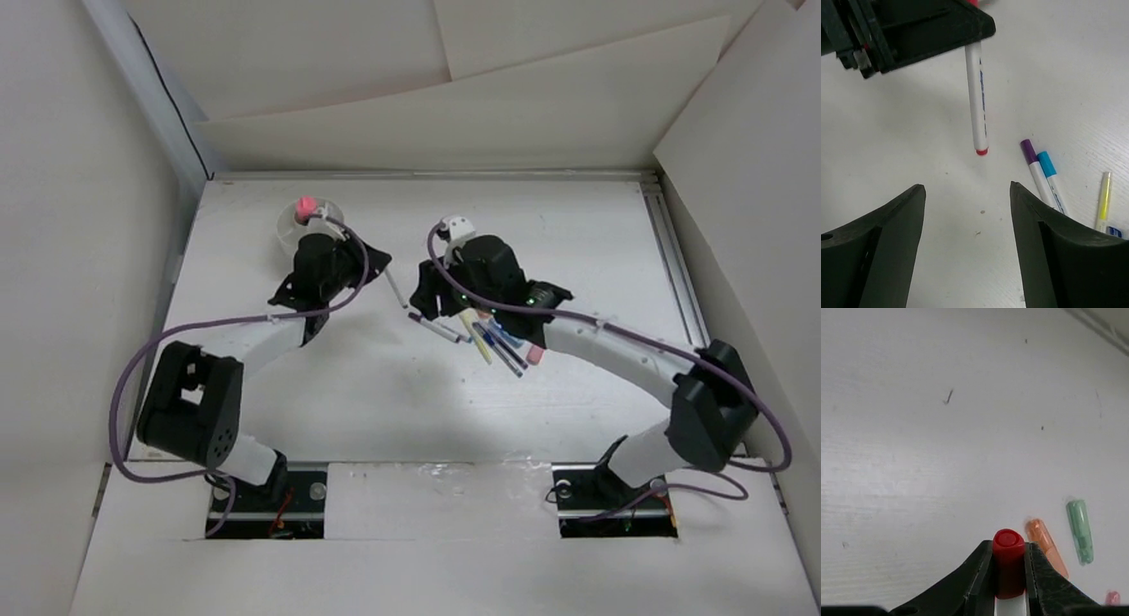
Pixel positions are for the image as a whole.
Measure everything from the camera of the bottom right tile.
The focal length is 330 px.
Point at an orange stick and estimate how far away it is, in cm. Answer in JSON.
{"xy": [1041, 535], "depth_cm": 36.9}
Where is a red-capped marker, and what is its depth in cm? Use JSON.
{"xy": [1008, 549], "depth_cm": 12.8}
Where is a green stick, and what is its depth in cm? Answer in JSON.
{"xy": [1081, 530], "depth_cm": 42.5}
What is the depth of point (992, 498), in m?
0.34
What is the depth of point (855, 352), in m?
0.26
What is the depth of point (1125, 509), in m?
0.54
